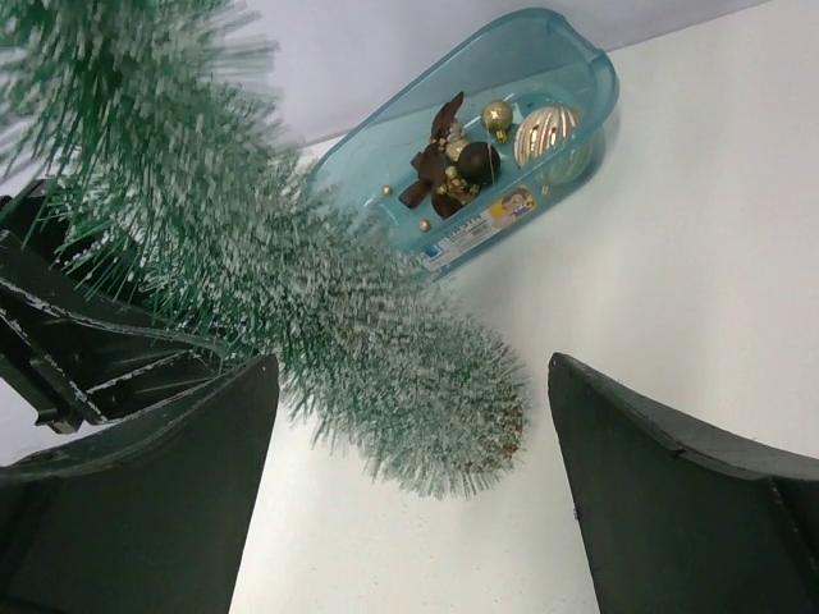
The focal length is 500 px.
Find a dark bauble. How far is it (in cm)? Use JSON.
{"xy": [479, 160], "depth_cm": 53.9}
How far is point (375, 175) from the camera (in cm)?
64.5
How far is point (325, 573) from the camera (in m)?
0.46
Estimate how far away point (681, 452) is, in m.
0.08
